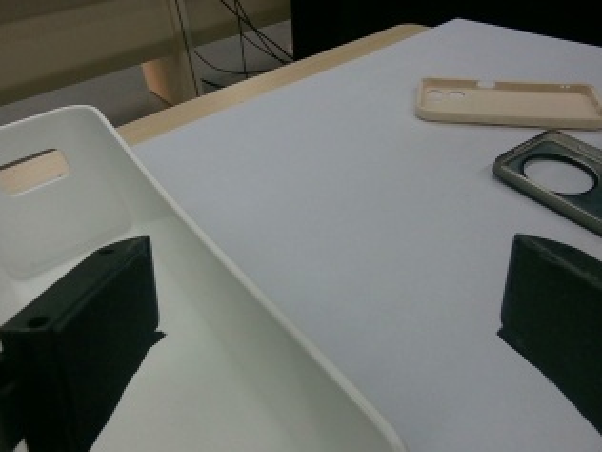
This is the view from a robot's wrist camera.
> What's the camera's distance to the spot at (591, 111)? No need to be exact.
~39 cm.
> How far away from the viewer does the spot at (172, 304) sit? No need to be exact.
~25 cm.
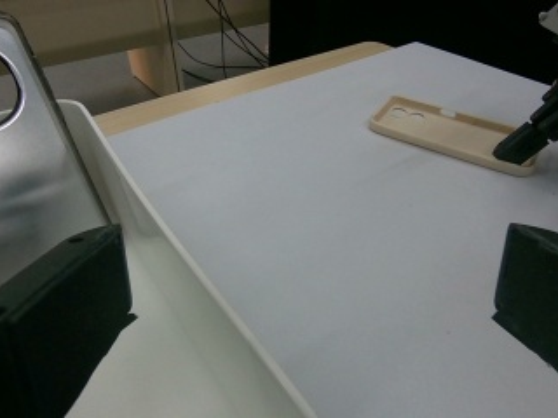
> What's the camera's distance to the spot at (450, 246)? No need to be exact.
~29 cm.
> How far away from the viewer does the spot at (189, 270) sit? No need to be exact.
~16 cm.
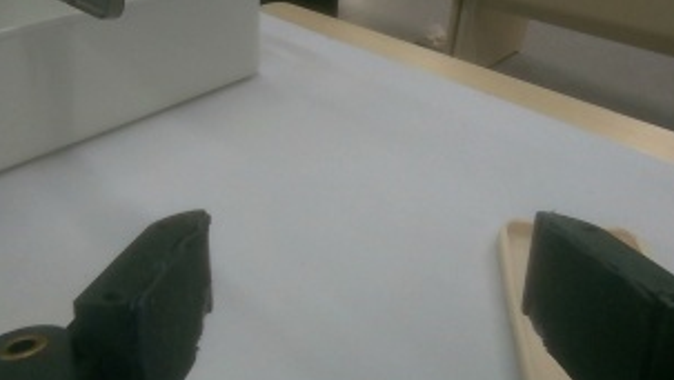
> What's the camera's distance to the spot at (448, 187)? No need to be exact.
~33 cm.
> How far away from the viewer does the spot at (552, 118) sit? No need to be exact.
~42 cm.
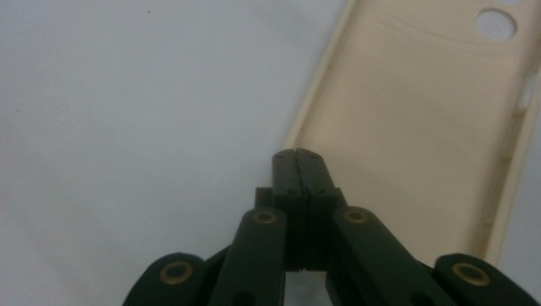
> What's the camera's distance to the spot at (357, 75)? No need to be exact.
~13 cm.
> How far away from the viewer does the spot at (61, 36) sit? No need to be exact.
~15 cm.
